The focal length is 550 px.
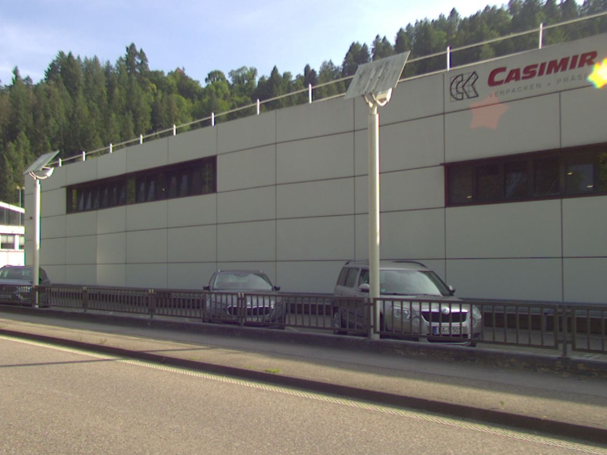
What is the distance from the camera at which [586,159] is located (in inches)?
558

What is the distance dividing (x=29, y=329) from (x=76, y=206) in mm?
18389

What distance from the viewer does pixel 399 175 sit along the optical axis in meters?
17.0

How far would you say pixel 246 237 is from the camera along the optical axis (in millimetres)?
20078

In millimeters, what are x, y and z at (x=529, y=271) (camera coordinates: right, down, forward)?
(5820, 1127, 14654)

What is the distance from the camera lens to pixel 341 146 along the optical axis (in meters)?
18.2

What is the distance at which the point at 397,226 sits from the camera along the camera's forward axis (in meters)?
16.9

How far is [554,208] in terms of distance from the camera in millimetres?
14393

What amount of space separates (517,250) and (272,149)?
8856mm

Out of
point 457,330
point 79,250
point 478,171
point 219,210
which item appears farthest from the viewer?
point 79,250

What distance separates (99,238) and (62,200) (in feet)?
13.9

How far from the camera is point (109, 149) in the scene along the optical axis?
27.2 metres

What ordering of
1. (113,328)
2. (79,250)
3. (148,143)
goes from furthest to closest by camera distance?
(79,250) → (148,143) → (113,328)

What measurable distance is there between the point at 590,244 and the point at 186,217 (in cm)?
1443

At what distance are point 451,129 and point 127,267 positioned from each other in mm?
15473

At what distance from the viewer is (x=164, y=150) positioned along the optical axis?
2323cm

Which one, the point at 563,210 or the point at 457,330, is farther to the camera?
the point at 563,210

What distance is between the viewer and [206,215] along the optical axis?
844 inches

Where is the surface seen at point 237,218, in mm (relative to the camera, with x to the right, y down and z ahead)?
(-2508, -332, 20402)

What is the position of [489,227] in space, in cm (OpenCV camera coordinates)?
(501, 1, 1530)

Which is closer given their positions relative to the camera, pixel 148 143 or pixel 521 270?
pixel 521 270

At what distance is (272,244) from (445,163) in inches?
256

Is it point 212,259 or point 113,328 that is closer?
point 113,328
